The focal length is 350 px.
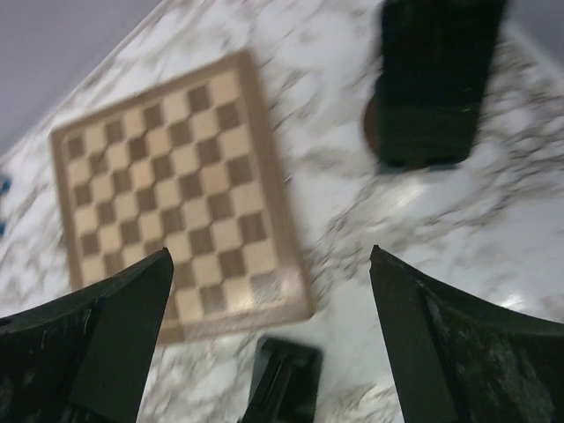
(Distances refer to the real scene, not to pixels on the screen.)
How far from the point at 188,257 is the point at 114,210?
0.371 ft

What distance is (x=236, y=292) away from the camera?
35.3cm

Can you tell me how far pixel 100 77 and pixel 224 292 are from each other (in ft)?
1.097

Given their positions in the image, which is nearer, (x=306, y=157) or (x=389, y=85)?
(x=389, y=85)

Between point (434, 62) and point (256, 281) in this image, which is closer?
point (434, 62)

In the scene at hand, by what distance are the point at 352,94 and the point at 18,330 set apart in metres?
0.347

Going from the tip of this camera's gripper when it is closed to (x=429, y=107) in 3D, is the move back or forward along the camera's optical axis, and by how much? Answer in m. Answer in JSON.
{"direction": "forward", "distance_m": 0.091}

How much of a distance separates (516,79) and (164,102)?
36.0cm

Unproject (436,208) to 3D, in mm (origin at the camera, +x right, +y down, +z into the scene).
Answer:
(146, -5, 329)

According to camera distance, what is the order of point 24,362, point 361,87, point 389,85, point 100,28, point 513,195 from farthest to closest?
point 100,28 > point 361,87 > point 513,195 > point 389,85 > point 24,362

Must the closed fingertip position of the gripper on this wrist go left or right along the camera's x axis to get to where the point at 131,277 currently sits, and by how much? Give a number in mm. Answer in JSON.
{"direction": "left", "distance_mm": 44}

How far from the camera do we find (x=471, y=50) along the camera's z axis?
20.2 cm

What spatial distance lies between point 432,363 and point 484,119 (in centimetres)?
30.9

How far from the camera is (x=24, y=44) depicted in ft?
1.282

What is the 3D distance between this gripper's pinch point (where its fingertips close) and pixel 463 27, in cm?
16.9

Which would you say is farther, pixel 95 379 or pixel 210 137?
pixel 210 137

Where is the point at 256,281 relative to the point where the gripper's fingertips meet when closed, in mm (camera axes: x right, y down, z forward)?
(-22, 49, 199)

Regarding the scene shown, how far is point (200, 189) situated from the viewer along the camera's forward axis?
0.372m

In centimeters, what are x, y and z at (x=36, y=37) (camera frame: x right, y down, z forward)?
(-28.4, -20.2, 39.2)

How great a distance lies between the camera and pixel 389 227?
0.340 m

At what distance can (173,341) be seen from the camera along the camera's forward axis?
0.370 m

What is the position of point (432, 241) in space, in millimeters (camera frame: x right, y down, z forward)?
(141, 27, 329)

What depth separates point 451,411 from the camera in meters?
0.076

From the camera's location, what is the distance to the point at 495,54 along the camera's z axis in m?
0.203

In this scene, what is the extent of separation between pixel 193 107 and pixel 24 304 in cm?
35.9

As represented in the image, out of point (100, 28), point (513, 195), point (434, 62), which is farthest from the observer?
point (100, 28)

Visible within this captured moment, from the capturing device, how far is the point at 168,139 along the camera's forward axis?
38.7 centimetres
